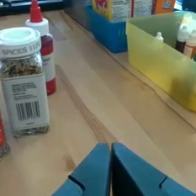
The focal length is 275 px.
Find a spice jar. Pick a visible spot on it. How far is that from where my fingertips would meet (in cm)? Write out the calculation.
Where the fingertips would meet: pixel (116, 159), depth: about 10.9 cm
Spice jar: pixel (21, 83), depth: about 26.2 cm
Forward = object depth - fingertip depth = 26.2 - 10.9 = 15.3 cm
Right of the fingertips: about -7.5 cm
Down from the fingertips: about -4.6 cm
Total distance = sqrt(forward^2 + right^2 + down^2) = sqrt(15.3^2 + (-7.5)^2 + (-4.6)^2) = 17.6 cm
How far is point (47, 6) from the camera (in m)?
0.68
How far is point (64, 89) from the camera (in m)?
0.38
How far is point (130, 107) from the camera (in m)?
0.35
